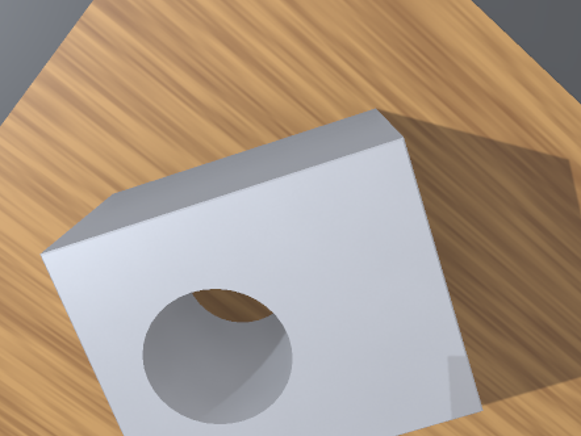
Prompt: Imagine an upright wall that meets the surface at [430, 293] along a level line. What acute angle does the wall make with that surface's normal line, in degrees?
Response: 0°.

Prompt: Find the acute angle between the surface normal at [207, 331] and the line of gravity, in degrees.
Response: 90°.

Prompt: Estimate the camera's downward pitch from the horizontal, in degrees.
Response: 74°.

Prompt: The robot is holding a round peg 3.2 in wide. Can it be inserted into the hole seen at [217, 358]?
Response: Nope.

